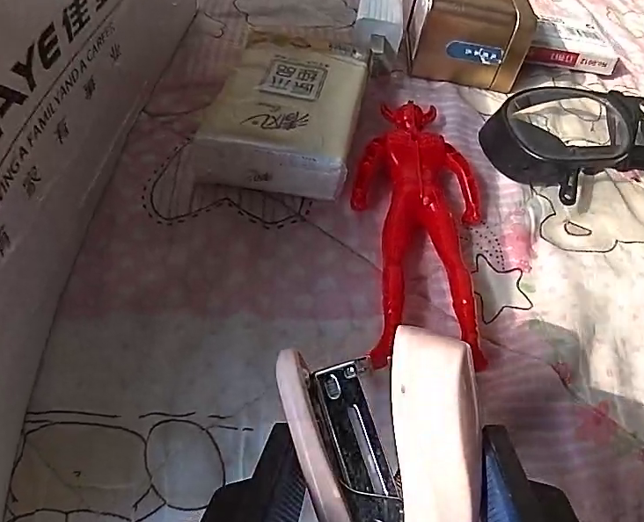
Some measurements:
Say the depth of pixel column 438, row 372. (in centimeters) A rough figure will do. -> 10cm
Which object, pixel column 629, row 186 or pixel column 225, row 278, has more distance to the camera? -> pixel column 629, row 186
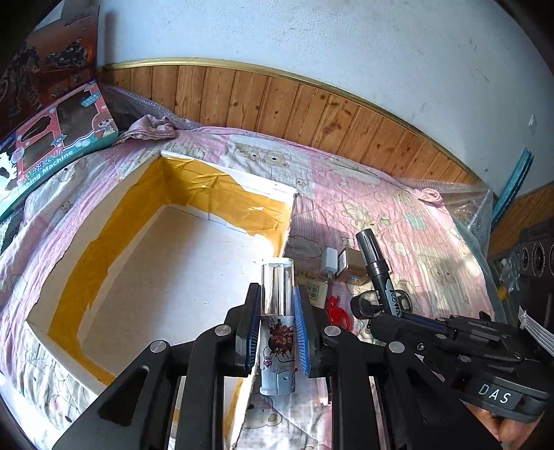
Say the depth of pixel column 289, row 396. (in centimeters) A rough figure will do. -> 22cm
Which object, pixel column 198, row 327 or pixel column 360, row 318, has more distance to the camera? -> pixel column 360, row 318
